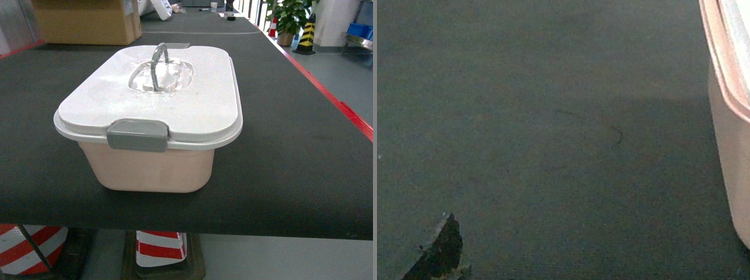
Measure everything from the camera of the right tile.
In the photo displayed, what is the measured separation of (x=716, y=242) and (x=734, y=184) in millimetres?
56

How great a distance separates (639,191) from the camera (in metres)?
0.445

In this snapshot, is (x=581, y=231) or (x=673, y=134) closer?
(x=581, y=231)

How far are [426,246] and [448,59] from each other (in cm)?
65.2

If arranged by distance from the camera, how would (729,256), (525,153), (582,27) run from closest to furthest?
(729,256), (525,153), (582,27)

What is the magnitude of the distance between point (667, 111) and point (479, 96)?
223 mm

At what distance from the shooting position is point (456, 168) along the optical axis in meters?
0.495

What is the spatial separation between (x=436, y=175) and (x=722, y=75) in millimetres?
288

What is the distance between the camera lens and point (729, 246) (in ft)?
1.262

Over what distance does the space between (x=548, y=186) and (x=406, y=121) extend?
201mm

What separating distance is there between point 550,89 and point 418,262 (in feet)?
1.766

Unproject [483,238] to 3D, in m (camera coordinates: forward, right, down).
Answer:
(0.417, -0.063, 0.078)

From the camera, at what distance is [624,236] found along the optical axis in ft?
1.327

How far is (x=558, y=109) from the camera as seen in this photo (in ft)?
1.886

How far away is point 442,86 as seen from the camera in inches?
25.33

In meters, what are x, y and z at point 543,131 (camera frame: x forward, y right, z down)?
(0.539, -0.020, -0.009)

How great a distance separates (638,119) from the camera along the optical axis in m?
0.548

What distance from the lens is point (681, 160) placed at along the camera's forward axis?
47.7 centimetres

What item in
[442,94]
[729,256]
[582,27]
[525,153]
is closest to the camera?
[729,256]

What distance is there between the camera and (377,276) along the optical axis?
0.084 m

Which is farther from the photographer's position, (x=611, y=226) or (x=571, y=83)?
(x=571, y=83)

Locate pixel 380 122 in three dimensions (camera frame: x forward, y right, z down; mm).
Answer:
(574, -196, -19)

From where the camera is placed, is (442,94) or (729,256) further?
(442,94)
